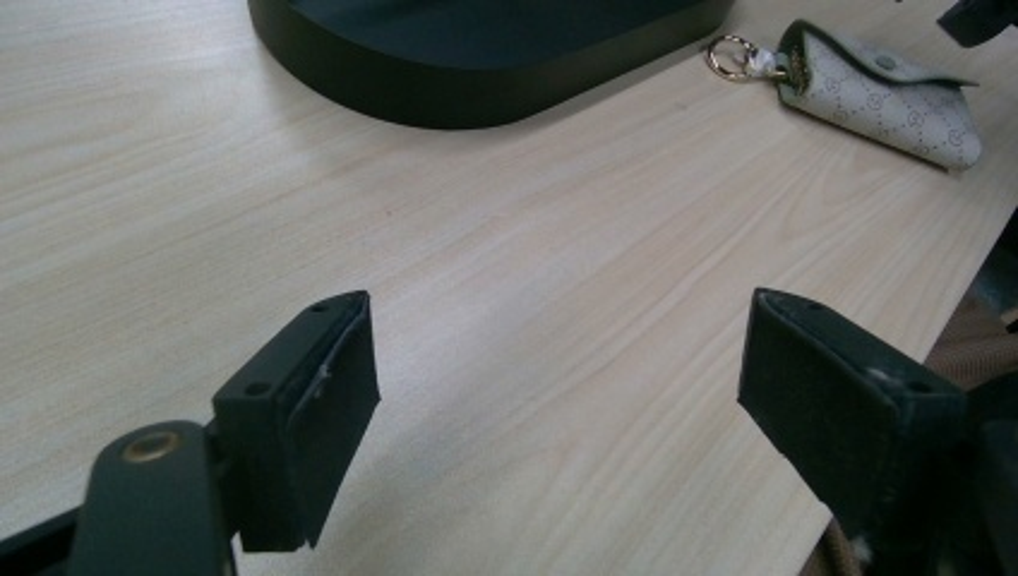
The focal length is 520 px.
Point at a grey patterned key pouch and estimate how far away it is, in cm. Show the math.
Position in the image: (853, 85)
Endpoints: (730, 36), (977, 132)
Apparent size = √((977 − 730)² + (132 − 36)²) = 265 px
Physical size ≈ 13.8 cm
Distance = focal length × physical size / apparent size = 520 × 13.8 / 265 = 27.1 cm
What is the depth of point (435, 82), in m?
0.19
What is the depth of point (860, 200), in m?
0.25
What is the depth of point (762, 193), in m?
0.24
